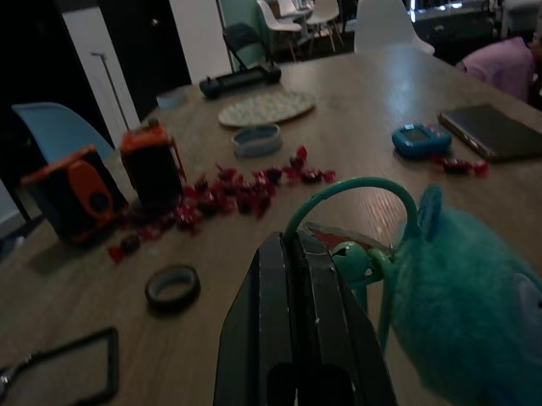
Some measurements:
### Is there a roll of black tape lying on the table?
Yes, a black roll that looks like tape is lying on the table.

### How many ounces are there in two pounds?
32 ounces.

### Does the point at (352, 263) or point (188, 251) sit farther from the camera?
point (188, 251)

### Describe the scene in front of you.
You are looking along a long wooden table in a dimly lit room, with your dark gripper at the bottom of the view next to a fluffy teal item with a teal loop. Red-wrapped candies are scattered across the table, along with two orange and black objects, a black ring-shaped roll and a few other small items. White chairs and a light blue chair stand around the table.

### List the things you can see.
You can see a wooden table, red-wrapped candies, two orange and black objects, a black roll of tape, a fluffy teal item with a loop, a small blue device, a dark flat rectangular object, a pale oval mat or board, a small greyish dish-like object, and some chairs.

